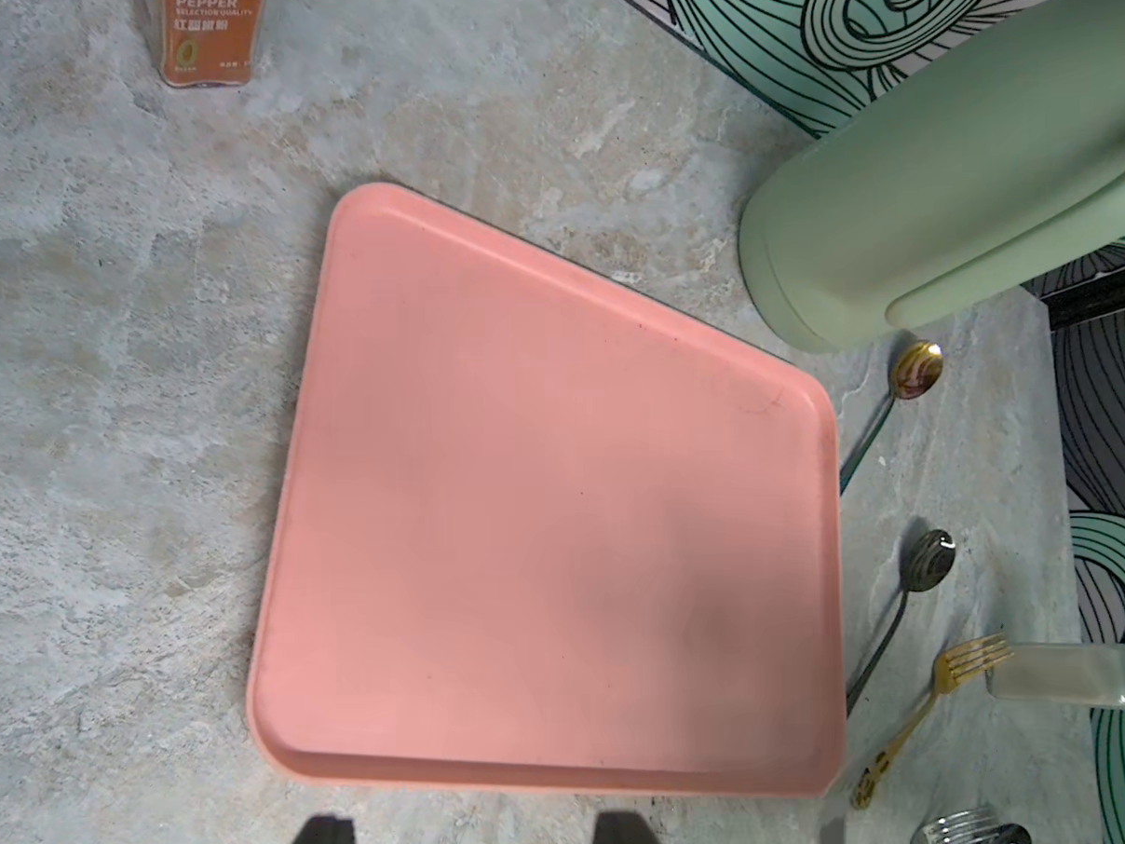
If someone looks at this photo as it is, which side, left or right, should they search for the gold spoon at (916, 372)?
[a] right [b] left
=> a
If the hand sits mid-frame, which side of it, right or left, has more room to spare because of the black spoon at (928, 558)?
[a] left [b] right
=> a
